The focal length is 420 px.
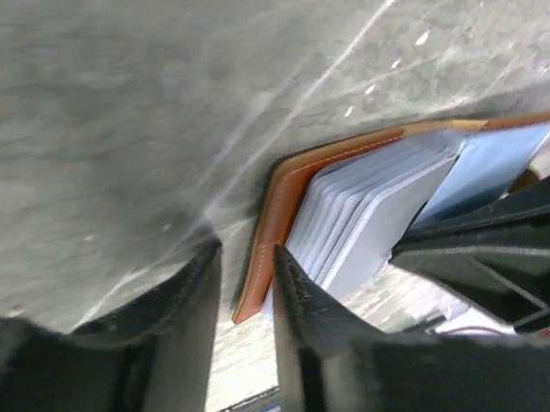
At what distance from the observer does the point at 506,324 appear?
21.7 centimetres

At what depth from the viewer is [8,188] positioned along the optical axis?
3.39 inches

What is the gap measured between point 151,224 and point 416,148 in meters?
0.100

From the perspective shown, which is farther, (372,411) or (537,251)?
(537,251)

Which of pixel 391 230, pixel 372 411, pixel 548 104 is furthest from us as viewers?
pixel 548 104

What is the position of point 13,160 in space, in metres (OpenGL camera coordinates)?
(-0.053, 0.009, -0.082)

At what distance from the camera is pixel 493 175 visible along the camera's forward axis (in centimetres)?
20.1

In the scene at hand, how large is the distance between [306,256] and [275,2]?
0.095 metres

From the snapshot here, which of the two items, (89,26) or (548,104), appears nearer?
(89,26)

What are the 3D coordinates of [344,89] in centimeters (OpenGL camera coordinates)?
(2.0, 3.4, -12.2)

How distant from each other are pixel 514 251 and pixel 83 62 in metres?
0.187

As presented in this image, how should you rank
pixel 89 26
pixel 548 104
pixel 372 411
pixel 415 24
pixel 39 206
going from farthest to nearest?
1. pixel 548 104
2. pixel 415 24
3. pixel 39 206
4. pixel 89 26
5. pixel 372 411

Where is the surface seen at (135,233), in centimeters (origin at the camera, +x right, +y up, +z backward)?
(-4.1, -0.8, -12.0)

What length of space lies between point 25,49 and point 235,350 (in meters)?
0.216

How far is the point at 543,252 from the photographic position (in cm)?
18.3

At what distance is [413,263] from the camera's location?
20.4 cm

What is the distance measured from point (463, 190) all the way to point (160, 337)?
0.168 metres

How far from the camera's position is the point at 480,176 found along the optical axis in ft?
0.638

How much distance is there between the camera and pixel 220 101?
0.329 feet

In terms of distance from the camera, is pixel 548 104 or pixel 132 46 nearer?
pixel 132 46

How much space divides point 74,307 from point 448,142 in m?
0.147

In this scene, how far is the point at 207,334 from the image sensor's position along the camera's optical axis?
4.76 inches

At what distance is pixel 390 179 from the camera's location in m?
0.141
